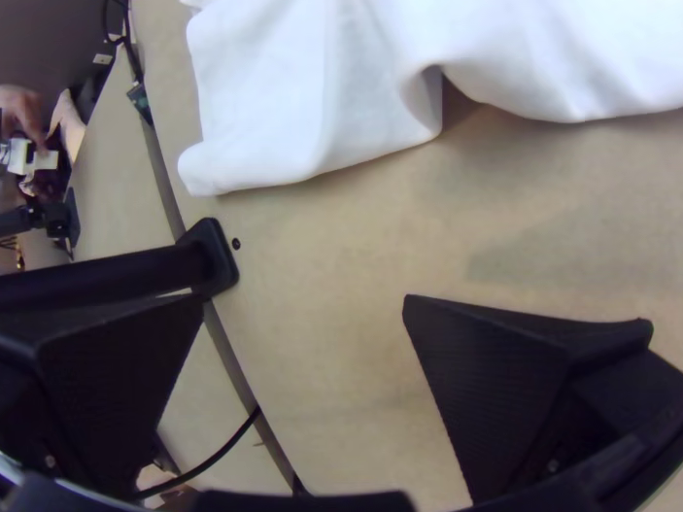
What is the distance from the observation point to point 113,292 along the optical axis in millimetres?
143

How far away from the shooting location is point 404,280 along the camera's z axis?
14.0cm

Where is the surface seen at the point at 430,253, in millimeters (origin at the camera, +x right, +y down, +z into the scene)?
(36, -1, 132)

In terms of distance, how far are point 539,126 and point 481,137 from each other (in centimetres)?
2.4

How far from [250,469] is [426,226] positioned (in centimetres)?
25.2

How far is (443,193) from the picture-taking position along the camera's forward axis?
124 mm

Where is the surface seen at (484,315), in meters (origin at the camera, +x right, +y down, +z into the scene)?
(0.033, 0.014, 0.072)

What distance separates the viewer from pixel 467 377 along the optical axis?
7.5 cm

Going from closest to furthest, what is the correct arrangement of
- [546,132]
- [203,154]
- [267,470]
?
[546,132], [203,154], [267,470]

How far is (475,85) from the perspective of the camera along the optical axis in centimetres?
8.1

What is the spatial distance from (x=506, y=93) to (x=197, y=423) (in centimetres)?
33.6

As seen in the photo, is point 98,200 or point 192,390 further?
point 98,200

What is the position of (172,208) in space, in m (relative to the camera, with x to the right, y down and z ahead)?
(-0.124, -0.033, 0.222)

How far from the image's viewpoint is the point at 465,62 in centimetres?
7.5

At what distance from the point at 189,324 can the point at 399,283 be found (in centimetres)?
8.6

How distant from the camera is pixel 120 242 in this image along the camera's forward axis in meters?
0.284

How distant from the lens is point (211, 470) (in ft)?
0.937

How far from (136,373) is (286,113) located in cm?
11.7

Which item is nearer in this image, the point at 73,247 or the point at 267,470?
the point at 267,470

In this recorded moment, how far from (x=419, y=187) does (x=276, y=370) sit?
0.134 meters

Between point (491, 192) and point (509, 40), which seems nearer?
point (509, 40)

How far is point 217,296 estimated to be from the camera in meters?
0.207

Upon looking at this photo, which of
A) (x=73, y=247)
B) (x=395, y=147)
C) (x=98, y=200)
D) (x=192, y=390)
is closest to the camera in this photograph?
(x=395, y=147)
